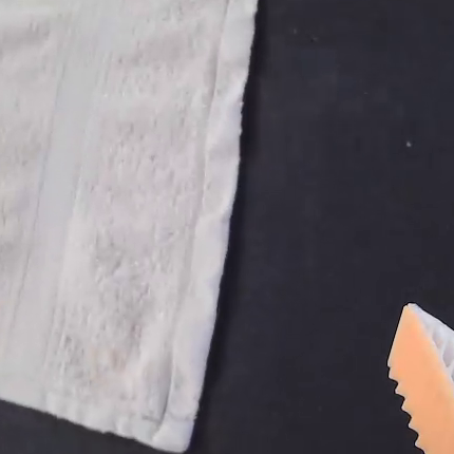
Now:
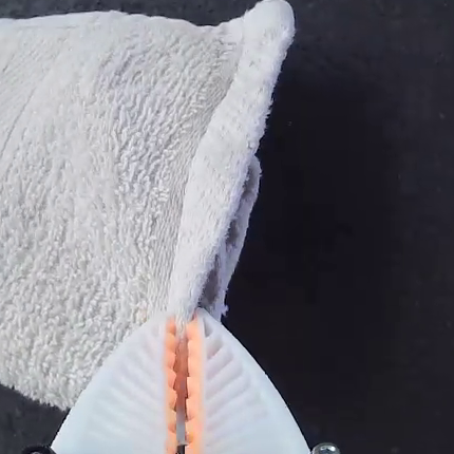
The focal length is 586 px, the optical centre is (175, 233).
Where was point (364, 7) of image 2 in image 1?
[277, 146]
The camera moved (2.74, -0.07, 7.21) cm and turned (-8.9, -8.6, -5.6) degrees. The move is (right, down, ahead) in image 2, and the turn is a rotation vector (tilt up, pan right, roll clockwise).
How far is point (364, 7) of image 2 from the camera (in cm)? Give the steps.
Match in image 1: (277, 146)
Lens distortion: too large to triangulate
Estimated depth ~ 14.8 cm
